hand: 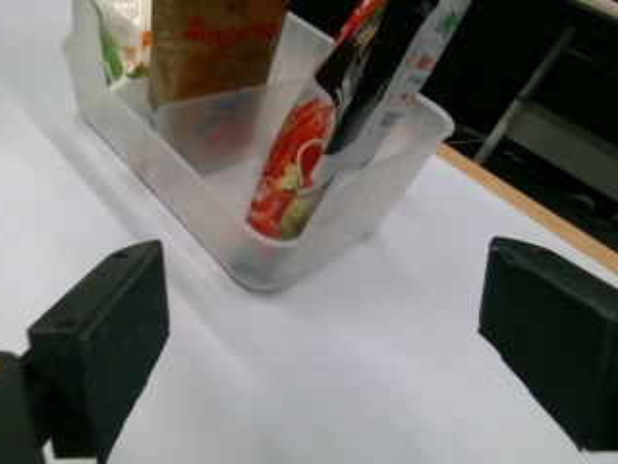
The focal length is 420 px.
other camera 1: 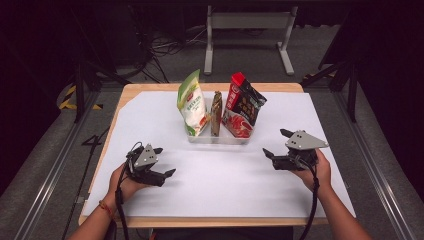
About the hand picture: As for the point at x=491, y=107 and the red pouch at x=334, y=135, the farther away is the point at x=491, y=107.
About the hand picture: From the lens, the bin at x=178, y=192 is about 9.2 in away.
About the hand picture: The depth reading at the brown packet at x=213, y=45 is 8.7 in.
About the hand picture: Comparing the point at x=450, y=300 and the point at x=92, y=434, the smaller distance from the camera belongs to the point at x=92, y=434.
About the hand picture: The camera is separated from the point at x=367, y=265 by 11.0 in.
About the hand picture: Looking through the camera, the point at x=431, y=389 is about 8.9 in away.
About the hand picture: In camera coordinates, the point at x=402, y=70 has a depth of 5.9 in.
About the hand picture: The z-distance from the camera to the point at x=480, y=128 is 81.0 in.
